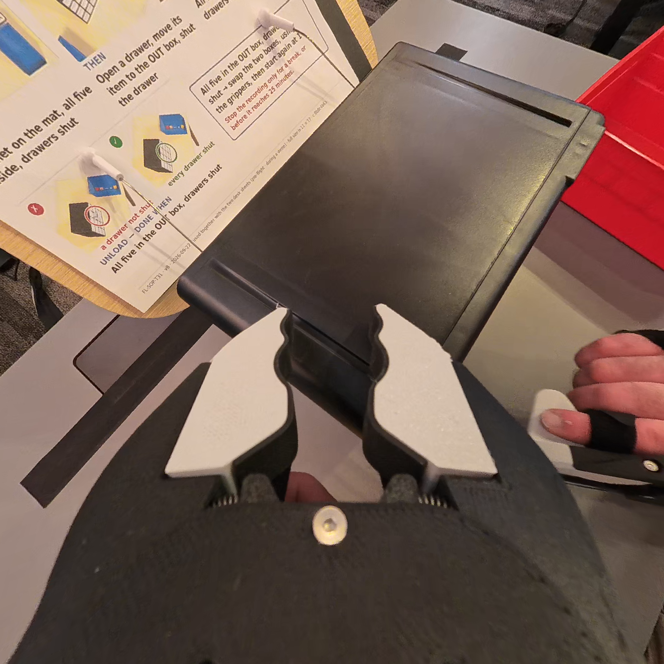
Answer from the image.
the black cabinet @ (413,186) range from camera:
175 millimeters
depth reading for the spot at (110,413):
358 millimeters
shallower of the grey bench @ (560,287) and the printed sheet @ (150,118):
The printed sheet
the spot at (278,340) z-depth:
102 millimeters
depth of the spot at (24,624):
298 millimeters
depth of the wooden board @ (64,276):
181 millimeters
